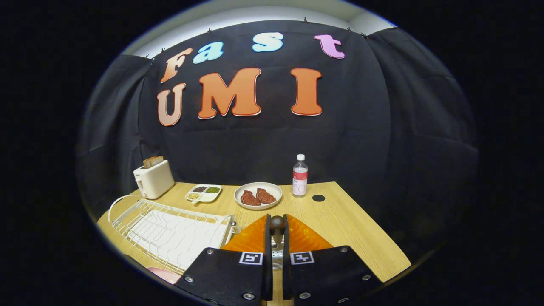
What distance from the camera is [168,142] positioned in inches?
26.70

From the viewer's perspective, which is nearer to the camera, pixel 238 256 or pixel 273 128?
pixel 238 256

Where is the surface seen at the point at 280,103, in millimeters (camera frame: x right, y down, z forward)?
(20, -302, 614)

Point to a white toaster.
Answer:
(153,179)

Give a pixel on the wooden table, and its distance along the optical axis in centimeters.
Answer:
[352, 229], 30.2 centimeters

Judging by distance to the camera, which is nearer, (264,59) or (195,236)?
(195,236)

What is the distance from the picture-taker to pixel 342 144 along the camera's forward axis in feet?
2.151

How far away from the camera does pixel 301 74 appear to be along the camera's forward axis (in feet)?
1.869

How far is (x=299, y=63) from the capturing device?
0.553 meters

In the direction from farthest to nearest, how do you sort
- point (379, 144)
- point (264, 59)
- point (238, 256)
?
point (379, 144) → point (264, 59) → point (238, 256)

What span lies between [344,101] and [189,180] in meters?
1.028

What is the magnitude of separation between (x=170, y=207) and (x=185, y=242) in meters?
0.131

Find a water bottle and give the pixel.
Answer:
(299, 176)

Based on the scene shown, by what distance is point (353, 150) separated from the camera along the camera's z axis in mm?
661

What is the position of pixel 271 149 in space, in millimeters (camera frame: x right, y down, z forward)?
(-23, -51, 673)

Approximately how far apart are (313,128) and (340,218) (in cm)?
47.3

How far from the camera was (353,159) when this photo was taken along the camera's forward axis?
67.4 centimetres

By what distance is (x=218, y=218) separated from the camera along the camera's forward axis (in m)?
0.300

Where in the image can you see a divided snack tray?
(204, 193)

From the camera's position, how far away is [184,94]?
0.600 meters

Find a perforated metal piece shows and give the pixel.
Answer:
(277, 254)

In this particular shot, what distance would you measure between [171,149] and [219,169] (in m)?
0.369

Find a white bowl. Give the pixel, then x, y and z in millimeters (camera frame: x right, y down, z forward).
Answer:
[258,195], at (-70, 165, 519)
